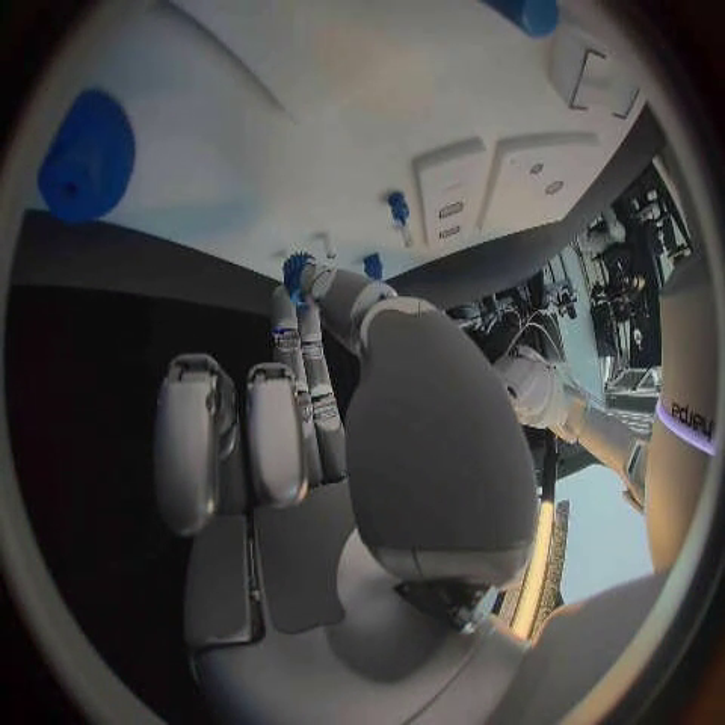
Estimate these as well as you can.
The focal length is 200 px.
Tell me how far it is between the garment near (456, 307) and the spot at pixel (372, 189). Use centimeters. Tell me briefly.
I can't tell, because I don't see any garment.

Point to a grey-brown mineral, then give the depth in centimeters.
I don't see the grey-brown mineral anywhere in the frame.

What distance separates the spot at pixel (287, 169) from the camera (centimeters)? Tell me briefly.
I'd estimate 9.7 cm.

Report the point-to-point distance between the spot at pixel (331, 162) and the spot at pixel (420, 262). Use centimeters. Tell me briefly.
My estimate is 19.6 cm.

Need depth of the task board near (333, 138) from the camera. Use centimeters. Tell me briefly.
It's about 8.6 cm away.

